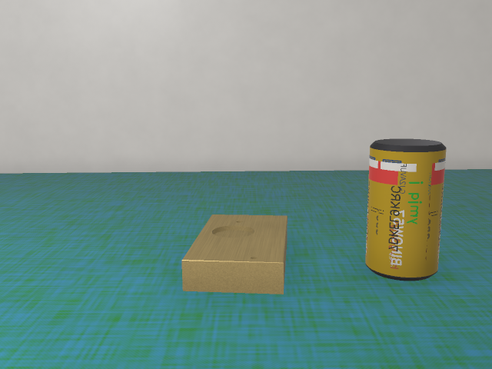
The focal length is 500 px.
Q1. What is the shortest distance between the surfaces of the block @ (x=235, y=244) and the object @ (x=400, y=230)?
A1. 3.0 inches

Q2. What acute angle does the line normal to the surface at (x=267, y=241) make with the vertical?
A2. 0 degrees

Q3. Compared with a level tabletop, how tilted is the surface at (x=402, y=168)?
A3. 90 degrees

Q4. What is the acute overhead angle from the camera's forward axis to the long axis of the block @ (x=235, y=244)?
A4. 6 degrees

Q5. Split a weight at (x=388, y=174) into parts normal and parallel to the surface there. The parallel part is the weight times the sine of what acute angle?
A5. 90 degrees

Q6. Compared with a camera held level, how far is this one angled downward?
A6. 11 degrees

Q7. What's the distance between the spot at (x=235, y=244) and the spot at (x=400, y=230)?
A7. 5.9 inches

